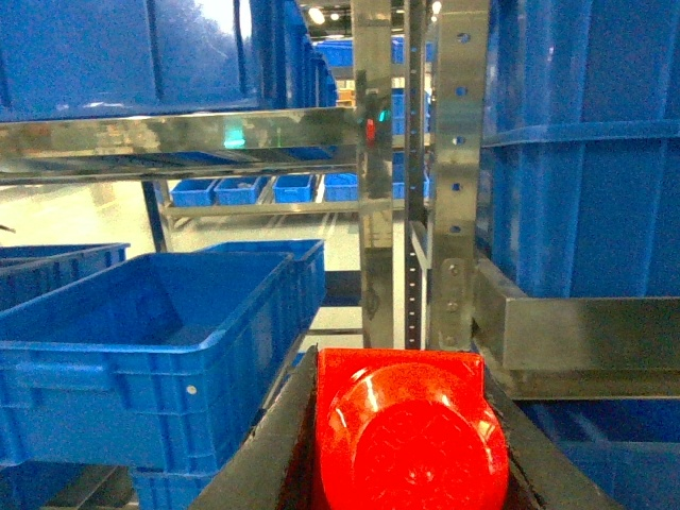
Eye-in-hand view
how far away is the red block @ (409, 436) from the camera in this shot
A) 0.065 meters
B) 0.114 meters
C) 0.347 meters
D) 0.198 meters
A
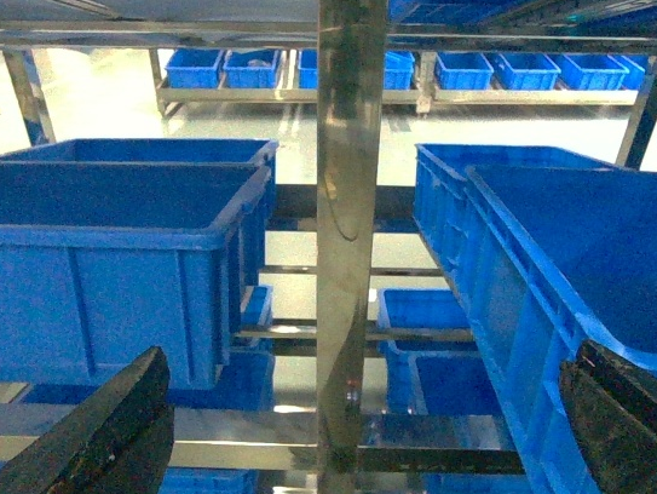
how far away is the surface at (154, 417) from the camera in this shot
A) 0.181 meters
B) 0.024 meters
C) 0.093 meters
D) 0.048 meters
C
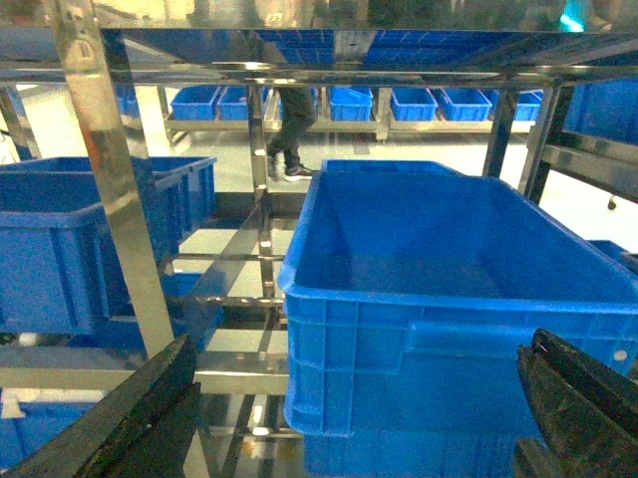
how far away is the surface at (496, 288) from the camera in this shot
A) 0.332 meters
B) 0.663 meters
B
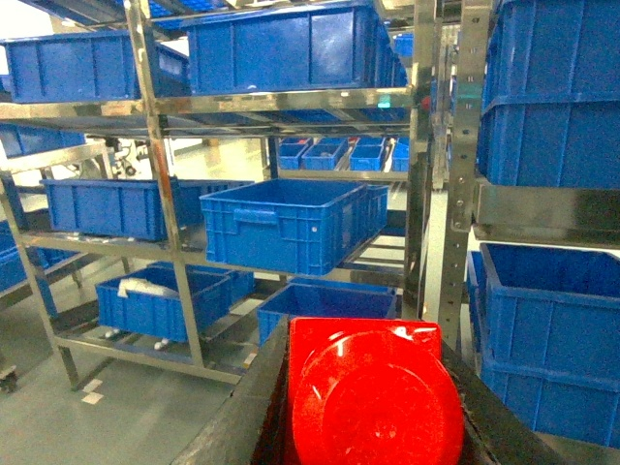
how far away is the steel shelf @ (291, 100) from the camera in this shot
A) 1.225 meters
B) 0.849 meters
B
